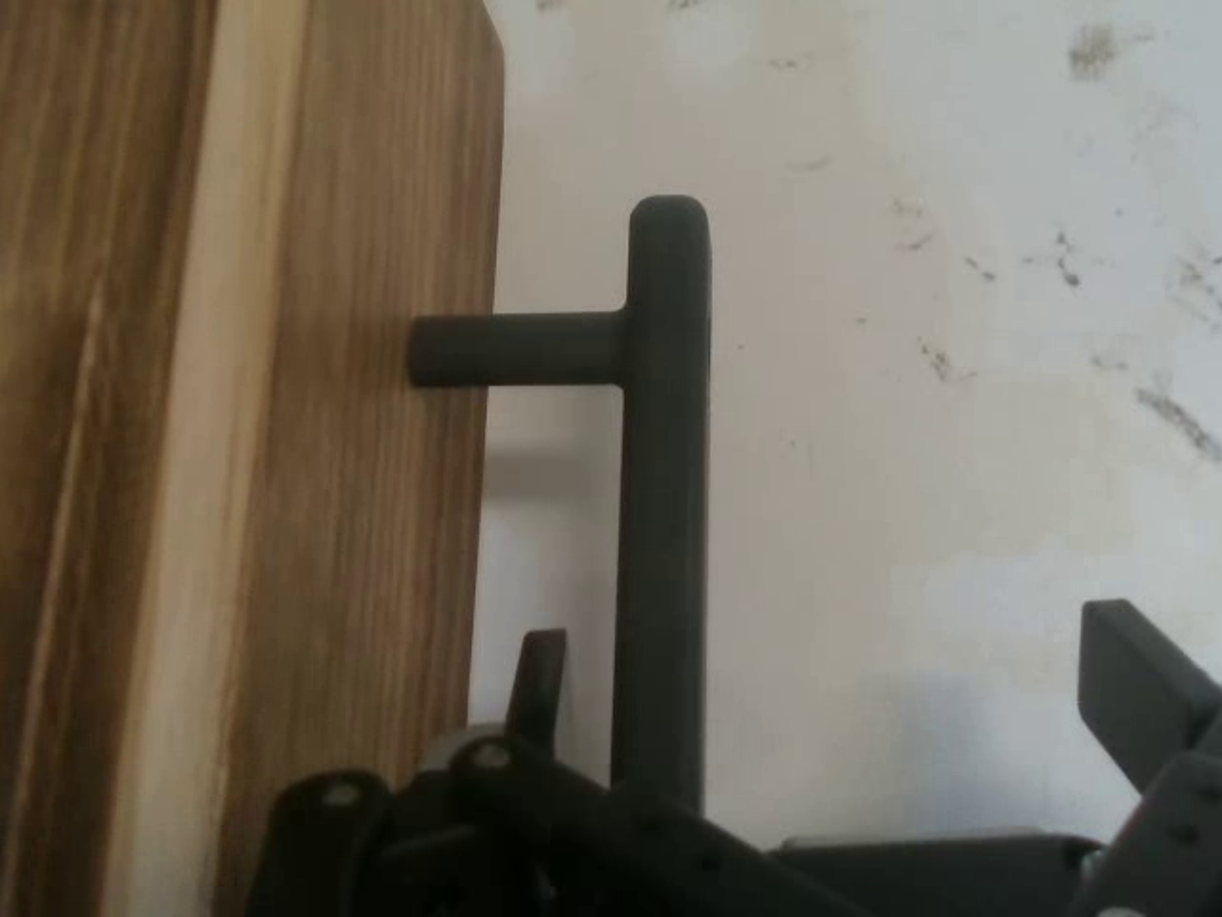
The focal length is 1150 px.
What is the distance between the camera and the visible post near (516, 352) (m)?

roughly 0.209 metres

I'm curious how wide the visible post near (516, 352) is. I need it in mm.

roughly 13 millimetres

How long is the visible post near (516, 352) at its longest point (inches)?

roughly 1.6 inches

